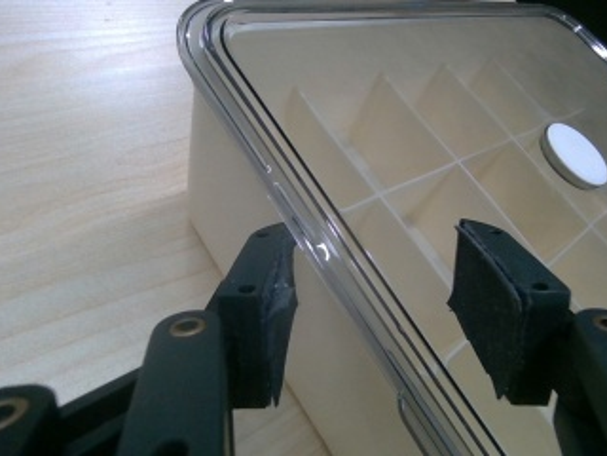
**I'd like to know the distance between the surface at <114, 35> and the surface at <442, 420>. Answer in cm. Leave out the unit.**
25.0

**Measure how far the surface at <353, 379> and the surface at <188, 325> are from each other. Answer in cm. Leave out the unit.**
6.2

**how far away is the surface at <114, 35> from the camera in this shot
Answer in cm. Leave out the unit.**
23.4

